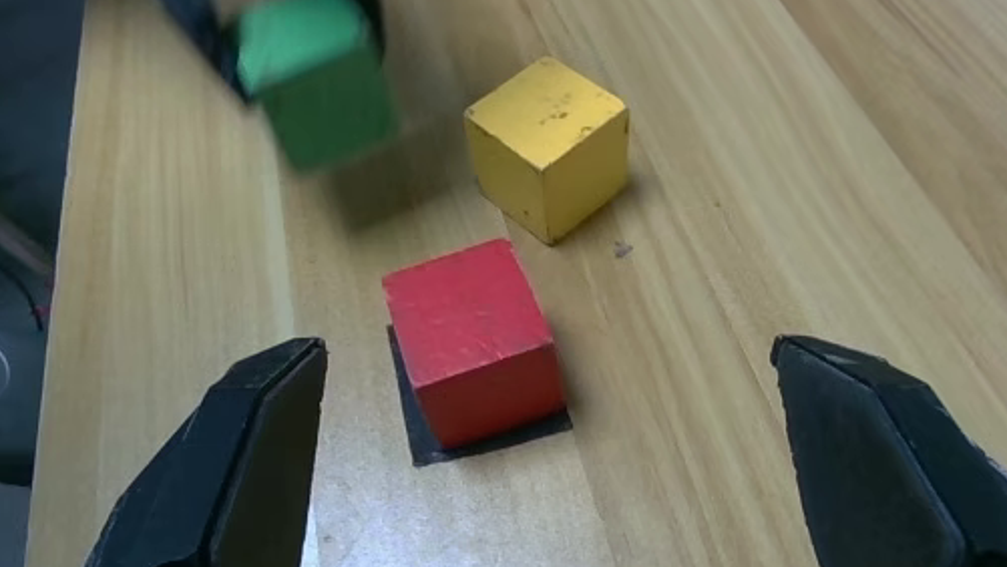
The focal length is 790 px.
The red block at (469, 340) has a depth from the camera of 215 millimeters.
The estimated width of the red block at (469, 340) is 40 millimeters.
